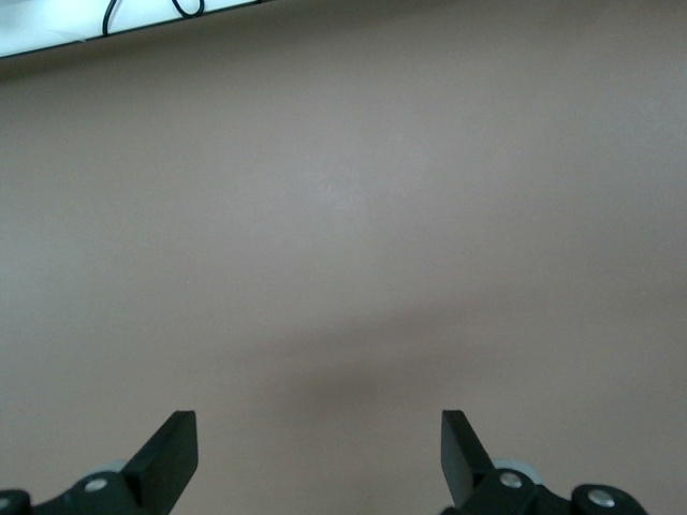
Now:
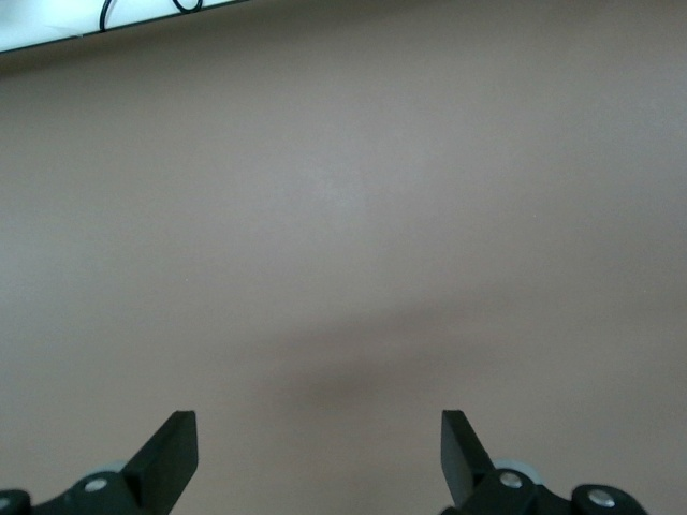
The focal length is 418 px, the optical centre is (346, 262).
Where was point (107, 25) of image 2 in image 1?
[110, 30]
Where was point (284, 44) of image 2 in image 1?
[285, 48]
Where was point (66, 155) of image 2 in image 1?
[68, 157]
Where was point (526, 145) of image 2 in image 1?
[524, 147]
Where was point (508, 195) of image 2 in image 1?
[506, 197]
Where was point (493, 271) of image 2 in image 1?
[492, 273]
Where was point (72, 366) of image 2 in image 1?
[73, 367]
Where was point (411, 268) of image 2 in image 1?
[411, 269]
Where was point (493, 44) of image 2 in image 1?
[491, 47]
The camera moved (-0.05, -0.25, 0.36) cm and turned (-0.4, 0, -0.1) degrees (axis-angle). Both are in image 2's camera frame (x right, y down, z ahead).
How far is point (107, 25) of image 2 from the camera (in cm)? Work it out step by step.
Same point in image 1: (110, 30)
Lens distortion: small
Without the rotation = (110, 30) rotated by (0.4, 0, 0.1) degrees = (109, 26)
Shift in x = 109 - 107 = 2 px, too small to triangulate
Depth ≈ 58.0 cm
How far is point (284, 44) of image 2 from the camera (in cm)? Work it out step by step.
Same point in image 1: (285, 48)
Lens distortion: small
Without the rotation = (285, 48) rotated by (0.4, 0, 0.1) degrees = (285, 44)
Shift in x = 285 - 284 = 1 px, too small to triangulate
Depth ≈ 57.4 cm
